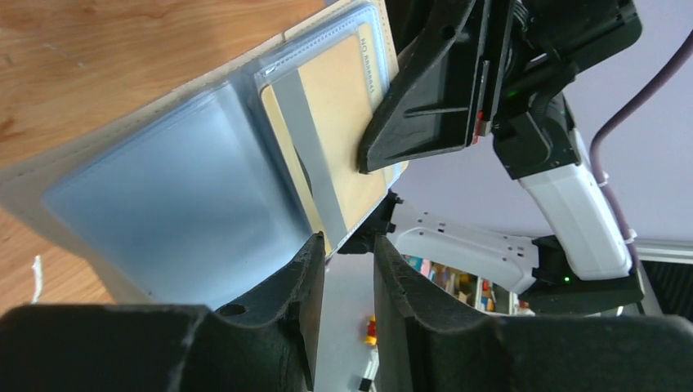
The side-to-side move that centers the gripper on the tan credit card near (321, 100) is 11 mm to the left.
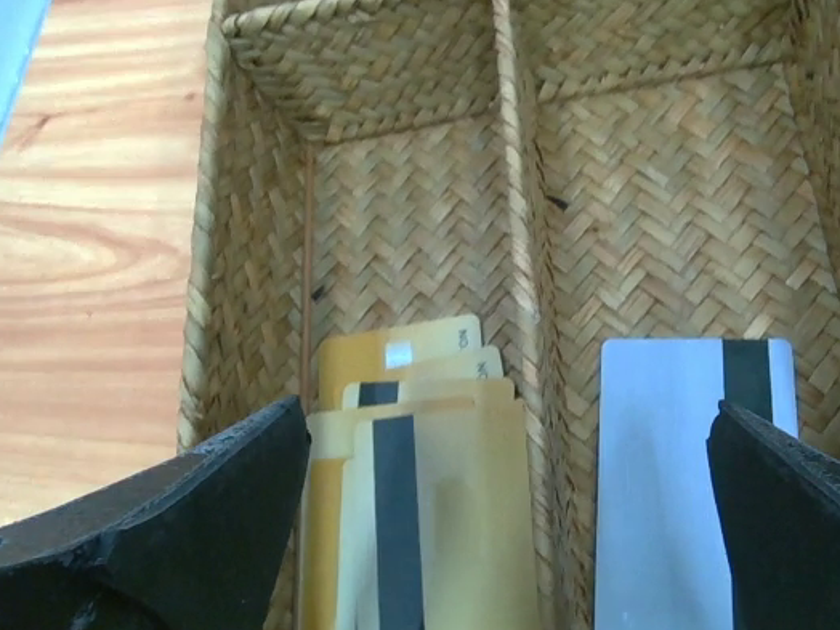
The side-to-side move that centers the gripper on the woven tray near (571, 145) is 19 mm to the right.
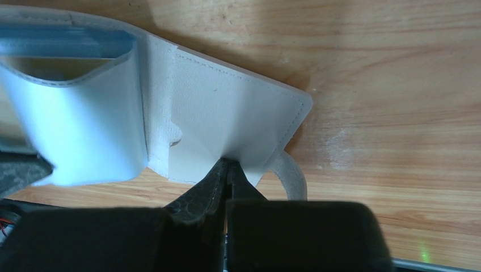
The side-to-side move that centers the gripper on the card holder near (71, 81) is 58 mm to the left.
